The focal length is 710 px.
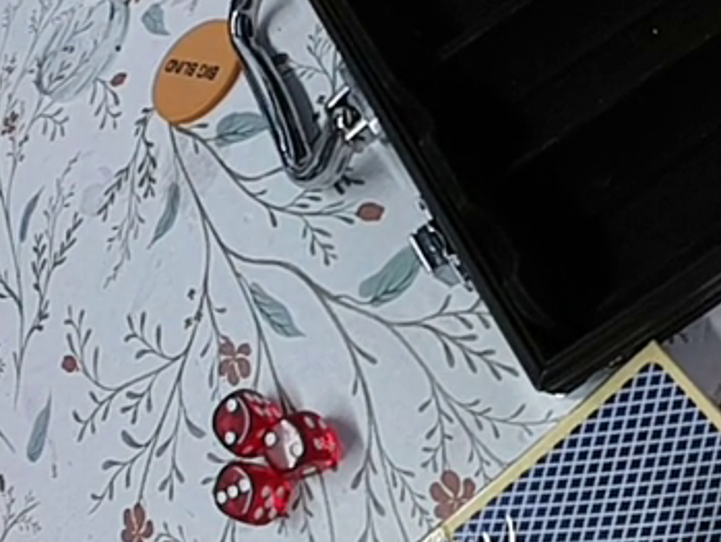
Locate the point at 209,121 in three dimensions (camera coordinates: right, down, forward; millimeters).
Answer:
(-61, -59, 272)

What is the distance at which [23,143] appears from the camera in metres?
0.35

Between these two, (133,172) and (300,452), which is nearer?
(300,452)

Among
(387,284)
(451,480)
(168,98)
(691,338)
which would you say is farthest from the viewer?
(168,98)

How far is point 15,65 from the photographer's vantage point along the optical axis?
385mm

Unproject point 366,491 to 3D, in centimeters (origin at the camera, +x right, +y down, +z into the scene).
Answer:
(0.1, 6.2, 19.5)

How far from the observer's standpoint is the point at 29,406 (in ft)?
0.93

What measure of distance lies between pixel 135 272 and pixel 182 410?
0.06 m

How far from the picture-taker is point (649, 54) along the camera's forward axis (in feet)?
0.59

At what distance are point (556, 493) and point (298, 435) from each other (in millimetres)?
76

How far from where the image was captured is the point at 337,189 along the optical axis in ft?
0.75

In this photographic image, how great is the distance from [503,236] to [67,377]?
0.20 meters

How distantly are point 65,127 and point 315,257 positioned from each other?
0.18 metres

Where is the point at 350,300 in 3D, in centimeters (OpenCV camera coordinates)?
(-0.3, 0.9, 21.5)

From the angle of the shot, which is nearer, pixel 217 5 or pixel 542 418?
pixel 542 418

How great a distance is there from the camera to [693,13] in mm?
177

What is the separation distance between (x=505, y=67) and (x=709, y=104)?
59 mm

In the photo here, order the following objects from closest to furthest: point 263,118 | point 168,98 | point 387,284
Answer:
point 387,284
point 263,118
point 168,98

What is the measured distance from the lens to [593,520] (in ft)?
0.47

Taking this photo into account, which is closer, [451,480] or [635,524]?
[635,524]

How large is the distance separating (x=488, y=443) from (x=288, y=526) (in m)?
0.07

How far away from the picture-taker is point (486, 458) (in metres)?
0.18

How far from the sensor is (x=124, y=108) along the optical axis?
306 millimetres
